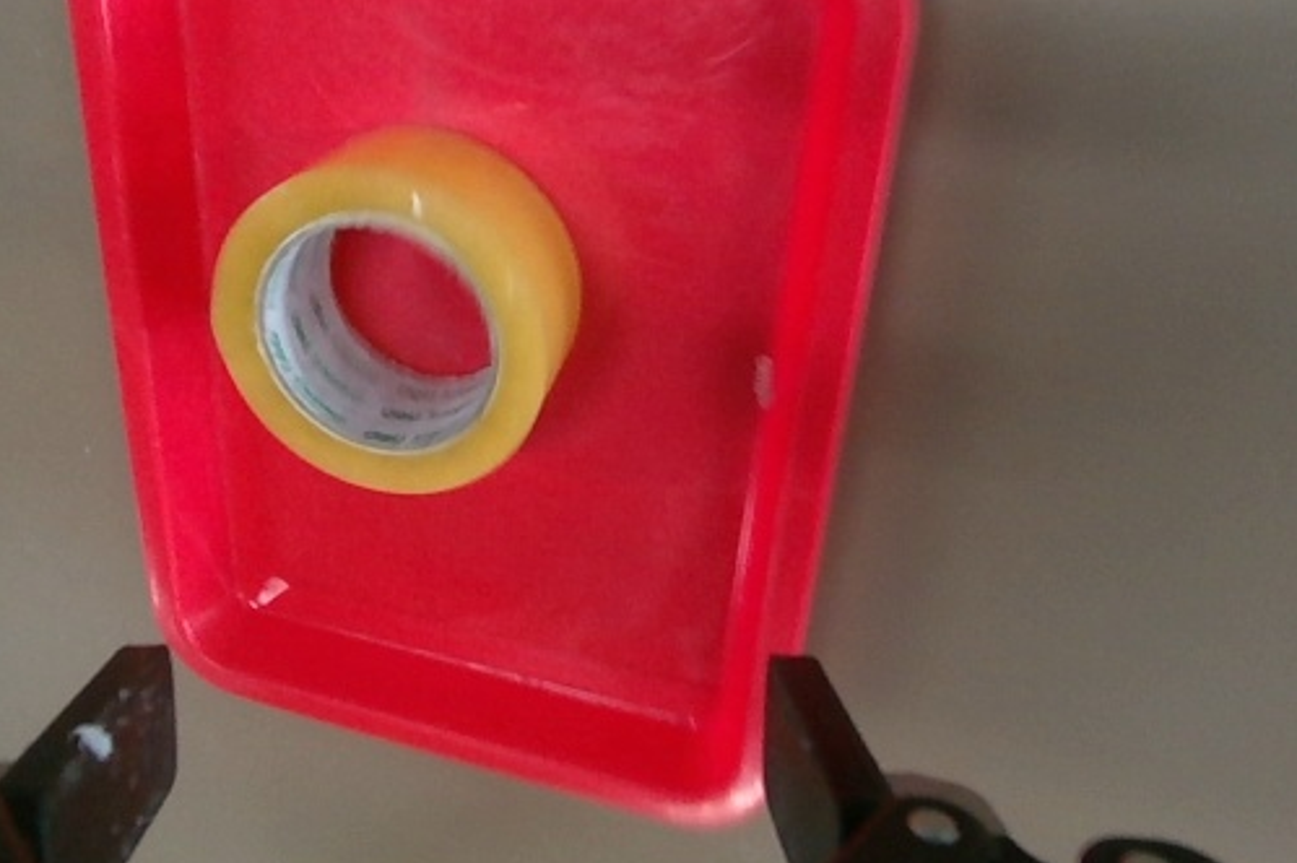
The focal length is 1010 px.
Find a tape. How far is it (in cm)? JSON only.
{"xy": [534, 269], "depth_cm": 31.8}
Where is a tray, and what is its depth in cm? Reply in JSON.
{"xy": [848, 282], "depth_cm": 29.4}
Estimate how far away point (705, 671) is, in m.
0.392
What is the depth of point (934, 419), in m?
0.327
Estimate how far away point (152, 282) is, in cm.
37.6
